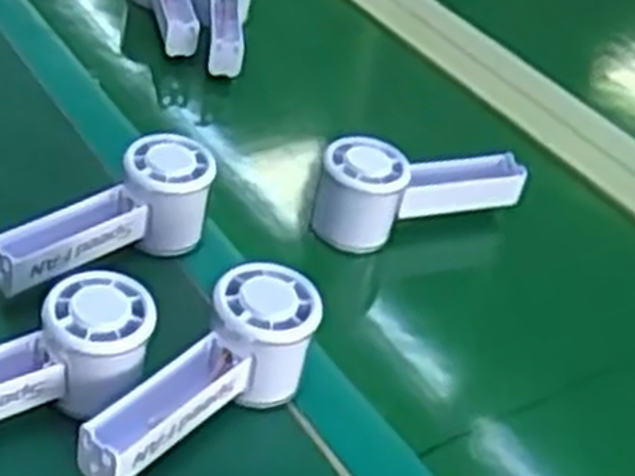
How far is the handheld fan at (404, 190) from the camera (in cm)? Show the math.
Endpoints: (318, 176), (520, 199)
True size ≈ 14.0 cm
Size in pixels = √((520 − 318)² + (199 − 176)²) = 203 px
Focal length ≈ 1060 px
Depth = focal length × true size / size in pixels = 1060 × 14.0 / 203 = 73.1 cm
